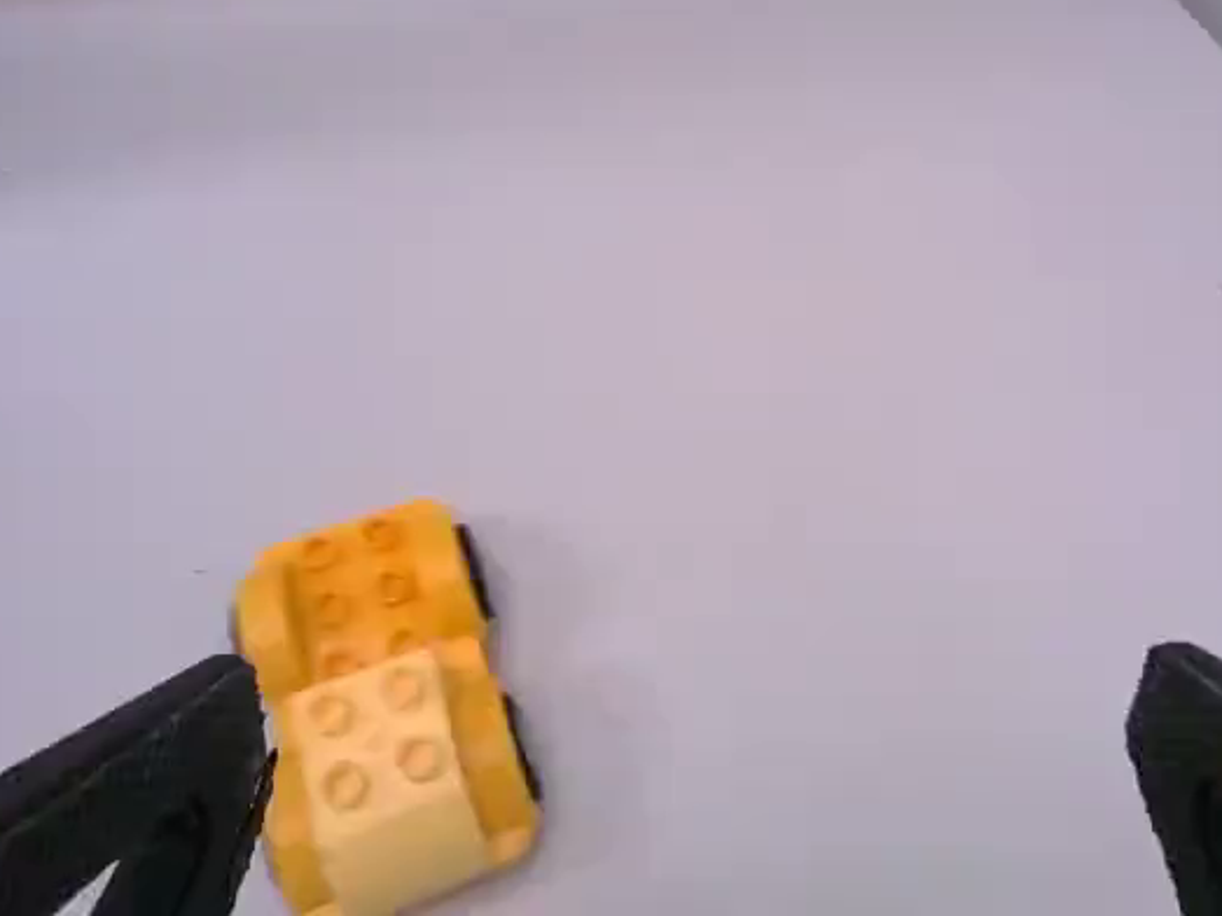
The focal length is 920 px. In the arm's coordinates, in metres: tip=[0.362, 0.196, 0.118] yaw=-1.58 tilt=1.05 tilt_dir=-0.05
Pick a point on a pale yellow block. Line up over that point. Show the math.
Pale yellow block: at (396, 828)
Going straight down, the gripper lands at: (664, 867)
Offset right in the picture ≈ -0.058 m
Offset up in the picture ≈ 0.003 m
Picture right, in the arm's axes = (cos(yaw), sin(yaw)) = (cos(-1.58), sin(-1.58)) = (-0.009, -1.000)
Picture up, in the arm's axes = (-sin(yaw), cos(yaw)) = (1.000, -0.009)
Move = offset right * picture right + offset up * picture up = -0.058 * (-0.009, -1.000) + 0.003 * (1.000, -0.009) = (0.004, 0.058) m
Goal = tip + move = (0.362, 0.196) + (0.004, 0.058) = (0.366, 0.254) m
Length of the move = sqrt(0.004^2 + 0.058^2) = 0.058 m
Already lined up (within 0.02 m)? 0.058 >= 0.02, so no
